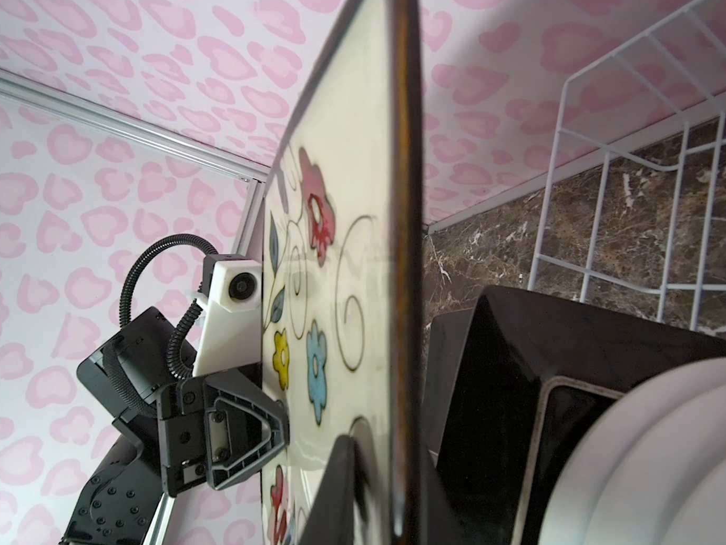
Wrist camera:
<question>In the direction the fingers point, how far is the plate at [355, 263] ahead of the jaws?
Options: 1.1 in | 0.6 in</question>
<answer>0.6 in</answer>
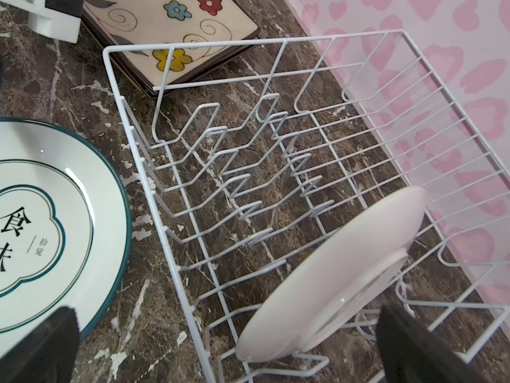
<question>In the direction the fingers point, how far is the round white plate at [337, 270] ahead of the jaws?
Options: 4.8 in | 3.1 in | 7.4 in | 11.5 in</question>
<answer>3.1 in</answer>
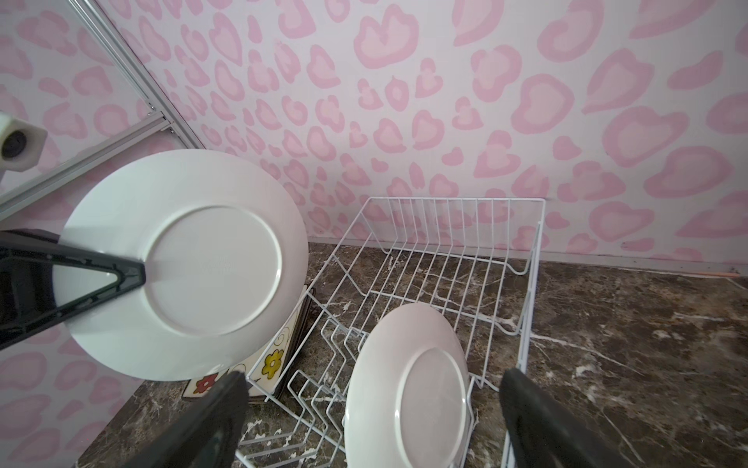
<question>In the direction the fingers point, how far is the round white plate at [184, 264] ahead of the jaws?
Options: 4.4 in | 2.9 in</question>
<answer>4.4 in</answer>
